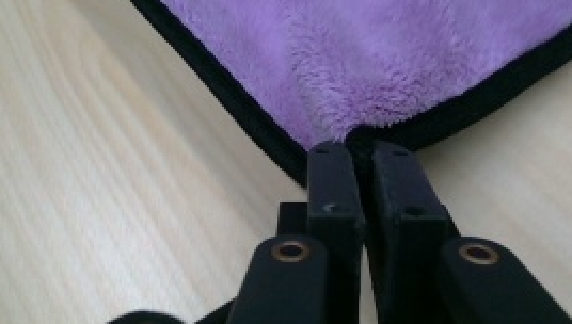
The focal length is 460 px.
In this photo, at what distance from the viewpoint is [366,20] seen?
16.5 centimetres

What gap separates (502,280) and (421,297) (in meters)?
0.017

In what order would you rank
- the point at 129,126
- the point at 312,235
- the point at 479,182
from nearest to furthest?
the point at 312,235 < the point at 479,182 < the point at 129,126

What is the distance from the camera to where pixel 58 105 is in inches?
6.44

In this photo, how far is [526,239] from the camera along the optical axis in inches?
4.97

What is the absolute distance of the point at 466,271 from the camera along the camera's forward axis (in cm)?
6.5

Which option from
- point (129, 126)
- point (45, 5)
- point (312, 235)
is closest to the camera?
point (312, 235)

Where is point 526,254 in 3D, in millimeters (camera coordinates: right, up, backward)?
(66, -26, -125)

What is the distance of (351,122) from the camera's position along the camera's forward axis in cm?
13.5

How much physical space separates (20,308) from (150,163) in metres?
0.054

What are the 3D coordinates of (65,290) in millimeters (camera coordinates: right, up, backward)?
(-62, -36, -135)

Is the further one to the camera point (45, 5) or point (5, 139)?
point (45, 5)

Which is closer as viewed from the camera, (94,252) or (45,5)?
(94,252)

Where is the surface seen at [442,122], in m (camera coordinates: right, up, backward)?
(0.046, 0.012, -0.133)

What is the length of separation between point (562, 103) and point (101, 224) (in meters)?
0.149

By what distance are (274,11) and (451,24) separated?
6.4 cm

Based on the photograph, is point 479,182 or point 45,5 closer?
point 479,182

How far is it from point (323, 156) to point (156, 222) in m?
0.066

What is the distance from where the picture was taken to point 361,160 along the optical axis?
0.106m

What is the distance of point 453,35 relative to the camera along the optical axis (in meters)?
0.159

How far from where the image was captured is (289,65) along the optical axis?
0.159 m

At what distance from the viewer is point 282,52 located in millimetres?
162
